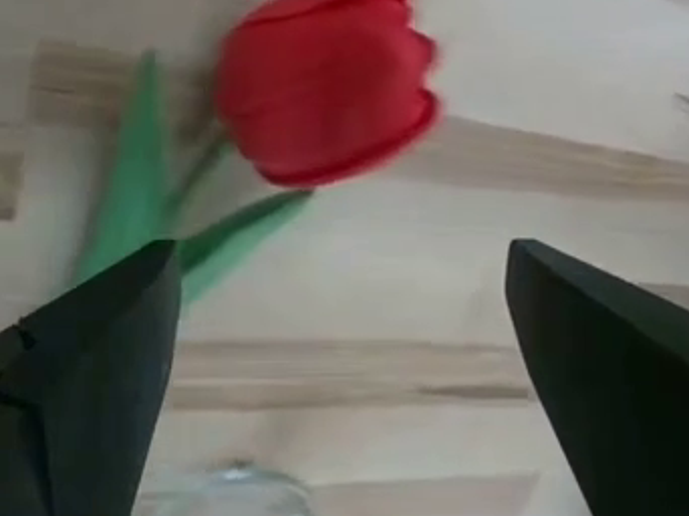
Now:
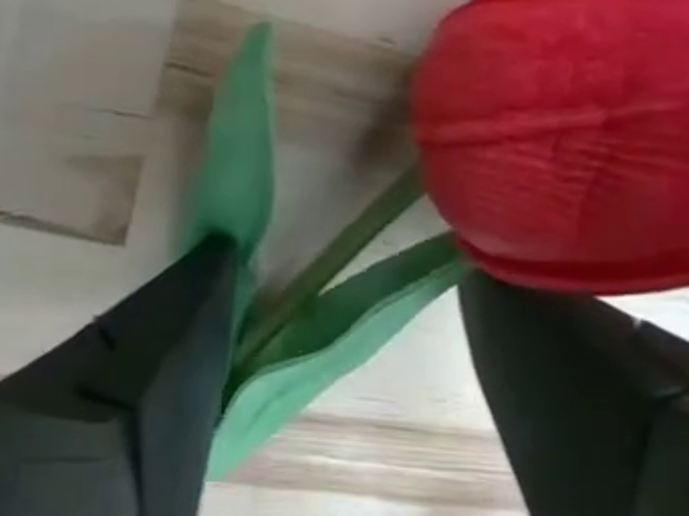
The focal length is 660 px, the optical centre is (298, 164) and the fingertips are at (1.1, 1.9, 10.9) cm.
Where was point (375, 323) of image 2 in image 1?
[223, 254]
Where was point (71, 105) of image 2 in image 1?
out of view
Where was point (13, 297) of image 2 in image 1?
out of view
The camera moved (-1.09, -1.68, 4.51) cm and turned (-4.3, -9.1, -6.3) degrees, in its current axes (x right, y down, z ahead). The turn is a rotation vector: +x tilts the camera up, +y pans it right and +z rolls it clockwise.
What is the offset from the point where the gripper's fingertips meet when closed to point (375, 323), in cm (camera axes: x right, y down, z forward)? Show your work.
Match in image 1: (223, 254)
Lens distortion: small
Without the rotation = (223, 254) rotated by (4.3, 9.1, 6.3) degrees = (322, 201)
Disparity in y = 201 - 323 = -122 px
Pixels from centre = 201 - 164 = 37 px
Depth = (focal length * move down - pixels from centre * move ahead) / disparity = (660 * (-1.68) - 37 * 4.51) / (-122) = (-1108.8 - 166.87) / (-122) = -1275.67 / (-122) = 10.5 cm
Right of the camera = (x - centre x) * depth / focal length = (375 - 298) * 10.5 / 660 = 1.2 cm
Down from the camera = (y - centre y) * depth / focal length = (323 - 164) * 10.5 / 660 = 2.5 cm
Offset = (right, down, depth) - fingertips = (1.2, 2.5, 10.5) - (1.1, 1.9, 10.9) = (0.1, 0.6, -0.4) cm
Would closing now pinch that exact spot? yes
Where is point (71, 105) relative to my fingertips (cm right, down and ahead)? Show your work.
Match in image 1: out of view, so can't triangulate
Depth: about 9.1 cm
Right of the camera = (x - centre x) * depth / focal length = (71 - 298) * 9.1 / 660 = -3.1 cm
Down from the camera = (y - centre y) * depth / focal length = (105 - 164) * 9.1 / 660 = -0.8 cm
Offset = (right, down, depth) - fingertips = (-3.1, -0.8, 9.1) - (1.1, 1.9, 10.9) = (-4.2, -2.7, -1.8) cm
Would closing now pinch that exact spot? no
